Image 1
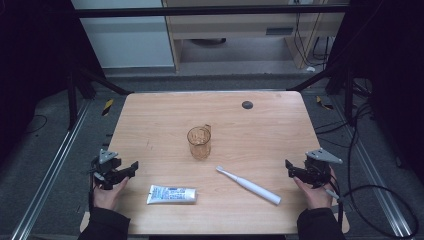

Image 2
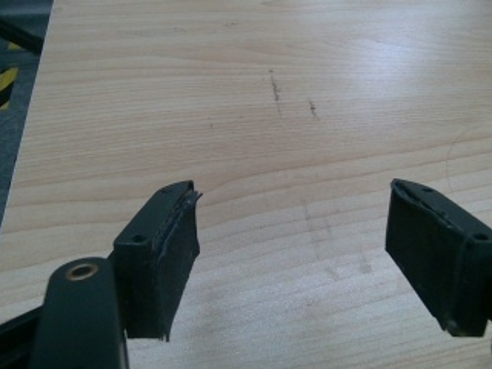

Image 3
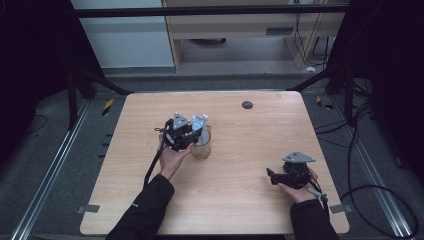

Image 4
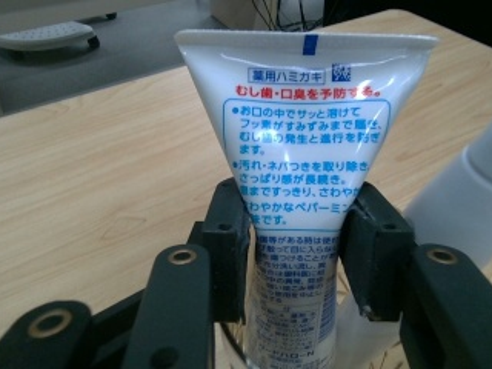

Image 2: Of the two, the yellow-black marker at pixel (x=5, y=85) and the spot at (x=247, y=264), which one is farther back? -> The yellow-black marker at pixel (x=5, y=85)
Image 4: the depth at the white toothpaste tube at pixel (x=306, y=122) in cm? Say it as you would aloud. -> Eight centimetres
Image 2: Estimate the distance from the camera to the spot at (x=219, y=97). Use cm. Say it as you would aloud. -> Twenty-one centimetres
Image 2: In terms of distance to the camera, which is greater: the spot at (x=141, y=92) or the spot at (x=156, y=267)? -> The spot at (x=141, y=92)
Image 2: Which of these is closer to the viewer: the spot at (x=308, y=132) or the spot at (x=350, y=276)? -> The spot at (x=350, y=276)
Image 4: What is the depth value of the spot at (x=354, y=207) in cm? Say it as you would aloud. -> Nine centimetres
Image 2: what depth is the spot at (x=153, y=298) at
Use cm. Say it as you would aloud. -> Seven centimetres
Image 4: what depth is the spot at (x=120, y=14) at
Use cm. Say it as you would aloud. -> One hundred eighty-three centimetres
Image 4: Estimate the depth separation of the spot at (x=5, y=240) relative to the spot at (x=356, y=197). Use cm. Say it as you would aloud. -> Fourteen centimetres
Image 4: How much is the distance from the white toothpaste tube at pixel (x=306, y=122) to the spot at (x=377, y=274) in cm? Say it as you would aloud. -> Four centimetres
